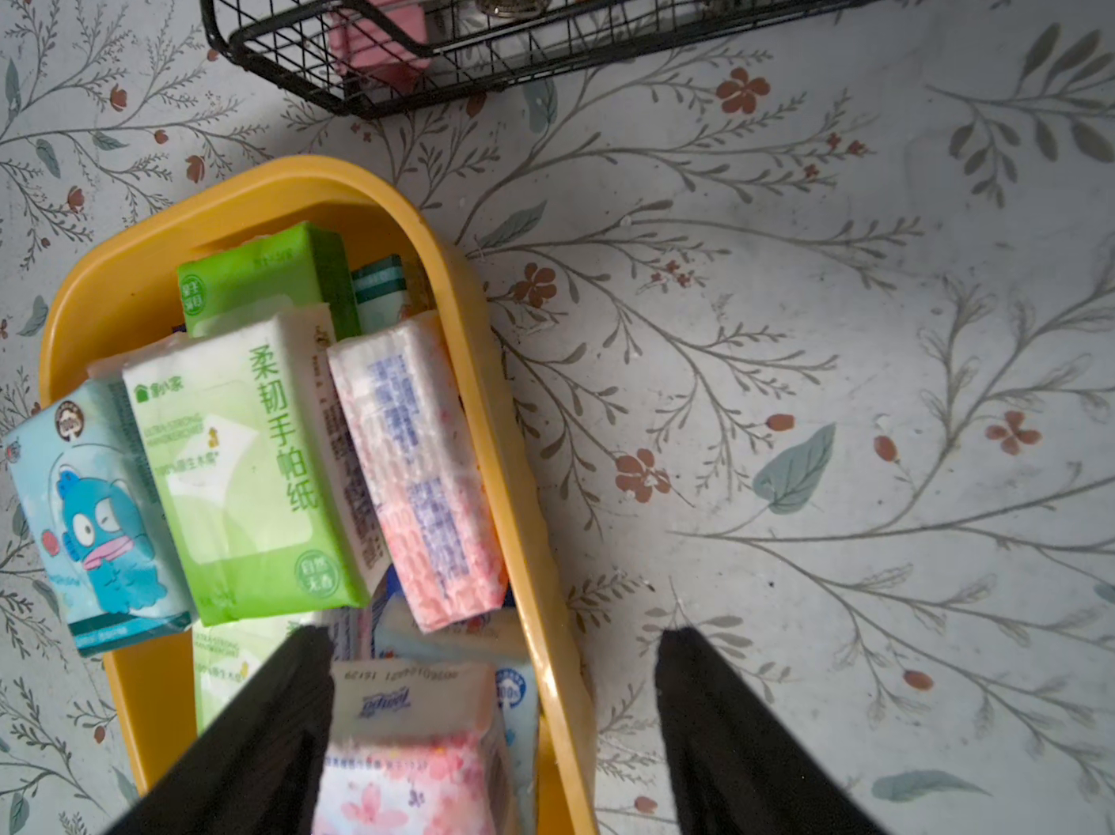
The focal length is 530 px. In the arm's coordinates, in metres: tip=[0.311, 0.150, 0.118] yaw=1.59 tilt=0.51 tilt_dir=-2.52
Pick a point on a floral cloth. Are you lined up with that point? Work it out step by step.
Floral cloth: pixel (874, 259)
Spot straight below the gripper: (594, 477)
Gap right in the picture ≈ 0.090 m
Gap up in the picture ≈ 0.075 m
Picture right, in the arm's axes = (cos(yaw), sin(yaw)) = (cos(1.59), sin(1.59)) = (-0.019, 1.000)
Picture up, in the arm's axes = (-sin(yaw), cos(yaw)) = (-1.000, -0.019)
Move = gap right · picture right + gap up · picture up = 0.090 · (-0.019, 1.000) + 0.075 · (-1.000, -0.019) = (-0.077, 0.089) m
Goal = tip + move = (0.311, 0.150) + (-0.077, 0.089) = (0.234, 0.239) m
Distance to move = √((-0.077)² + 0.089²) = 0.118 m
Lined up (within 0.02 m)? 0.118 ≥ 0.02, so no
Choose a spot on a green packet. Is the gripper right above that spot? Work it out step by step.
Green packet: pixel (236, 405)
Spot straight below the gripper: (594, 477)
Gap right in the picture ≈ -0.081 m
Gap up in the picture ≈ 0.035 m
Picture right, in the arm's axes = (cos(yaw), sin(yaw)) = (cos(1.59), sin(1.59)) = (-0.019, 1.000)
Picture up, in the arm's axes = (-sin(yaw), cos(yaw)) = (-1.000, -0.019)
Move = gap right · picture right + gap up · picture up = -0.081 · (-0.019, 1.000) + 0.035 · (-1.000, -0.019) = (-0.033, -0.082) m
Goal = tip + move = (0.311, 0.150) + (-0.033, -0.082) = (0.278, 0.068) m
Distance to move = √((-0.033)² + (-0.082)²) = 0.088 m
Lined up (within 0.02 m)? 0.088 ≥ 0.02, so no
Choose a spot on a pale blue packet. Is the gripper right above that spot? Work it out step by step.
Pale blue packet: pixel (89, 496)
Spot straight below the gripper: (594, 477)
Gap right in the picture ≈ -0.135 m
Gap up in the picture ≈ 0.007 m (measured parallel to the ground, though from here the point appears below the landing spot)
Picture right, in the arm's axes = (cos(yaw), sin(yaw)) = (cos(1.59), sin(1.59)) = (-0.019, 1.000)
Picture up, in the arm's axes = (-sin(yaw), cos(yaw)) = (-1.000, -0.019)
Move = gap right · picture right + gap up · picture up = -0.135 · (-0.019, 1.000) + 0.007 · (-1.000, -0.019) = (-0.004, -0.135) m
Goal = tip + move = (0.311, 0.150) + (-0.004, -0.135) = (0.307, 0.015) m
Distance to move = √((-0.004)² + (-0.135)²) = 0.135 m
Lined up (within 0.02 m)? 0.135 ≥ 0.02, so no
